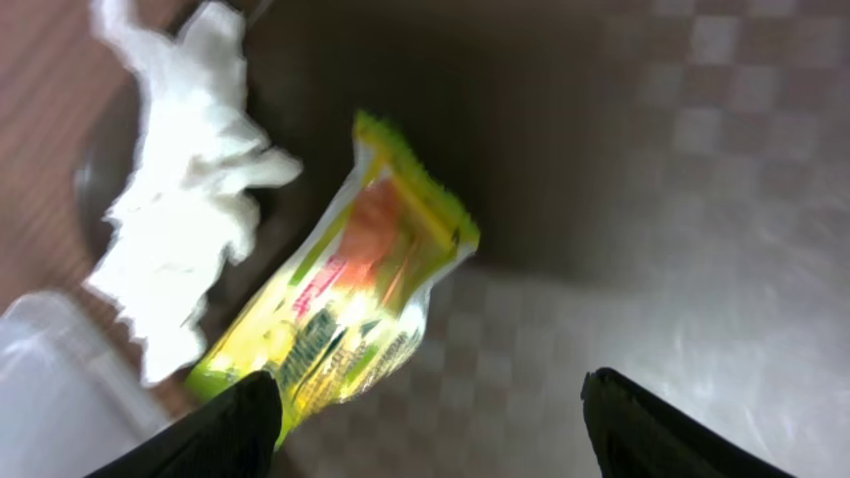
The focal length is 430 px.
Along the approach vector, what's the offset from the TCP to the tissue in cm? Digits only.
7.0
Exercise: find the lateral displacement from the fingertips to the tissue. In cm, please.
left 8.6
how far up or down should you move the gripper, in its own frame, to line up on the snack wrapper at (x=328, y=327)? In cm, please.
down 2.8
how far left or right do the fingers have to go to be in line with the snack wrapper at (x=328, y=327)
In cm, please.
left 3.6
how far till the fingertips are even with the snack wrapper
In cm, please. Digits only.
6.0
